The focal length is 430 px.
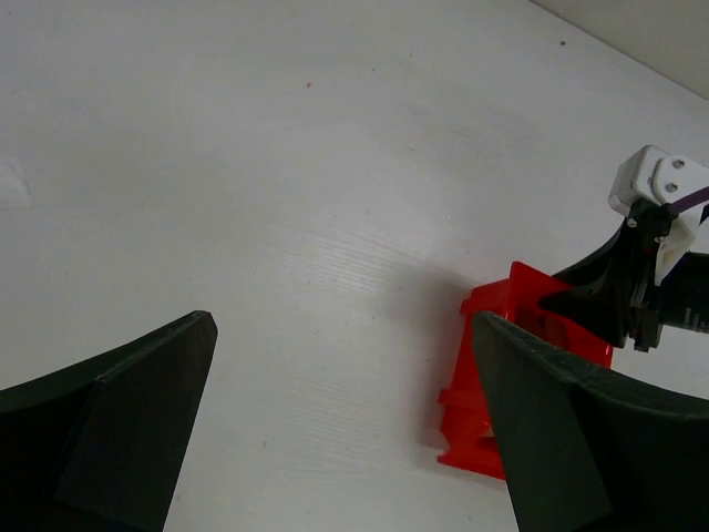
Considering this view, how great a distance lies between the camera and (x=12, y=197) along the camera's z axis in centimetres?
32.5

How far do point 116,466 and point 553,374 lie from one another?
0.094 m

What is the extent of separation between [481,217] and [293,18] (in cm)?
28.1

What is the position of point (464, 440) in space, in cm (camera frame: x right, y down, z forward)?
(9.2, 14.4, 37.1)

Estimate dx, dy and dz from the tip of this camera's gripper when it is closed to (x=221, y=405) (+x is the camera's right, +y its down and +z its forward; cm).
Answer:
(-10.3, 9.0, 19.5)

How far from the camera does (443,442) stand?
40.0cm

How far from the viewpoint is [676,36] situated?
0.556m

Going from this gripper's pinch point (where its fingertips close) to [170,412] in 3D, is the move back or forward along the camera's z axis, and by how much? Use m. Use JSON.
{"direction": "back", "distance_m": 0.032}

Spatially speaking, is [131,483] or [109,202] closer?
[131,483]

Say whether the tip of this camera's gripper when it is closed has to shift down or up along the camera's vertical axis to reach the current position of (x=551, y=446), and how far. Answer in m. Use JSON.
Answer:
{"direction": "down", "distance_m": 0.020}

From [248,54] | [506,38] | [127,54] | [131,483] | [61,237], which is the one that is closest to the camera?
[131,483]

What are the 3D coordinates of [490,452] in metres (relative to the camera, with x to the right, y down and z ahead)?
(0.114, 0.155, 0.371)

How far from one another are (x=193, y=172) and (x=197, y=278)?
0.306ft

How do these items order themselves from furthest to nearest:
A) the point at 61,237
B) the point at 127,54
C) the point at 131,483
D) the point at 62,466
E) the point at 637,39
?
the point at 637,39 → the point at 127,54 → the point at 61,237 → the point at 131,483 → the point at 62,466

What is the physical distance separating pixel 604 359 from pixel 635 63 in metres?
0.467

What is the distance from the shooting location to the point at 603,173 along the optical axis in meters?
0.537

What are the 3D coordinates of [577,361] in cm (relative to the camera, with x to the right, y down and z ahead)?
(4.9, 2.0, 9.6)

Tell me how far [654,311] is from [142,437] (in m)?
0.339

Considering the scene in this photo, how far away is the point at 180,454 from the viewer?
12.4 cm

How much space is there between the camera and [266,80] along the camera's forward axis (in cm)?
41.1

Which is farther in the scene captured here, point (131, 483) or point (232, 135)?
point (232, 135)

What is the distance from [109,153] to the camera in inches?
13.89

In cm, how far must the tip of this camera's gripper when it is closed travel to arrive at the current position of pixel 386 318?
25.9

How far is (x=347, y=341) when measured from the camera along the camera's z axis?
388 millimetres

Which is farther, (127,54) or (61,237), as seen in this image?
(127,54)

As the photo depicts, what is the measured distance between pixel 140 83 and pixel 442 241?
0.312m

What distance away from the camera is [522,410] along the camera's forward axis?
10.6 cm
